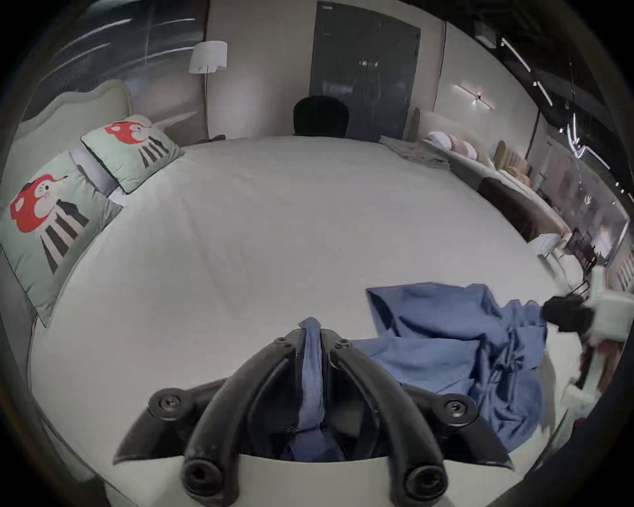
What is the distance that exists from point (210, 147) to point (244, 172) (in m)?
0.523

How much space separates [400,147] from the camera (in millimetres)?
856

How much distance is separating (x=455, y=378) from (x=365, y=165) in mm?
660

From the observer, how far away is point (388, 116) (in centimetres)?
208.7

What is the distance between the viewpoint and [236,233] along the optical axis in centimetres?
30.2

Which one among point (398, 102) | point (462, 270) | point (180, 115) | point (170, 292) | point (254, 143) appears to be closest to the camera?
point (170, 292)

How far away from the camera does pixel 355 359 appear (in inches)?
2.92

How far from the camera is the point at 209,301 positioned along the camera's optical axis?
208 millimetres

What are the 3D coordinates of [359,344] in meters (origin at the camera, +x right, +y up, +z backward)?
(0.042, -0.092, -0.173)

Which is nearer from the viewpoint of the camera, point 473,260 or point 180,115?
point 473,260

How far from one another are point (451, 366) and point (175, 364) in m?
0.305

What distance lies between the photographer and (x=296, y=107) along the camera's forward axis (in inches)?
51.72

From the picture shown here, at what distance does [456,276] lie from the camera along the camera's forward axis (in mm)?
272

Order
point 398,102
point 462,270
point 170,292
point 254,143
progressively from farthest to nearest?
1. point 398,102
2. point 254,143
3. point 462,270
4. point 170,292

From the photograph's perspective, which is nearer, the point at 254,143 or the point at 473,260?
the point at 473,260

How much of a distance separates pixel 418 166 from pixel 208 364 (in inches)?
38.50

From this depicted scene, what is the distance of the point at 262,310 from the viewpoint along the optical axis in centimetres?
21.0

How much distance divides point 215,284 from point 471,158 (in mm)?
3248

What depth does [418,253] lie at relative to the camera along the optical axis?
30.4 centimetres

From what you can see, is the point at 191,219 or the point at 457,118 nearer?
the point at 191,219

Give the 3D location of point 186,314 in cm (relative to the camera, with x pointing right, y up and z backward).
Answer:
(-16.4, -7.7, -19.1)

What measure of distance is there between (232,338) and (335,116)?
1.764 meters

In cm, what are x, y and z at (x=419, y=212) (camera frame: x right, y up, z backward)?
(25.2, 10.1, -41.2)
